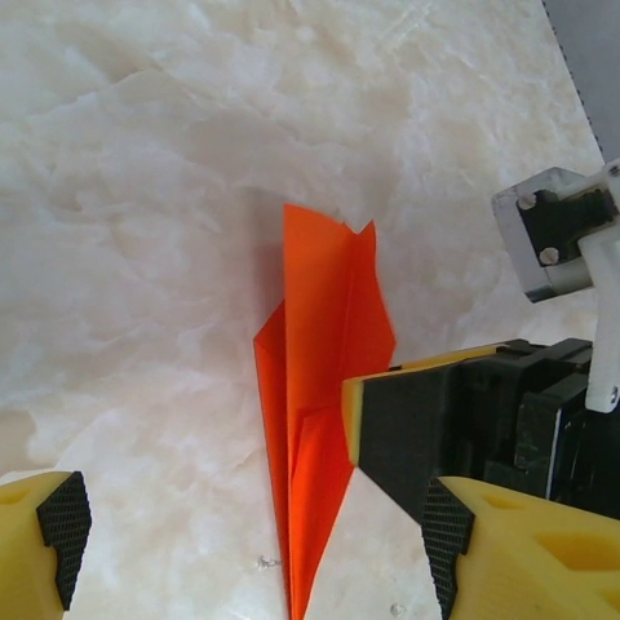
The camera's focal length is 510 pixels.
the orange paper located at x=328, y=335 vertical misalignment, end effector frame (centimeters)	down: 5.7
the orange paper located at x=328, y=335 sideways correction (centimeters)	right: 3.9
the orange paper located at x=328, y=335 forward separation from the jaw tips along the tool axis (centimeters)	17.0
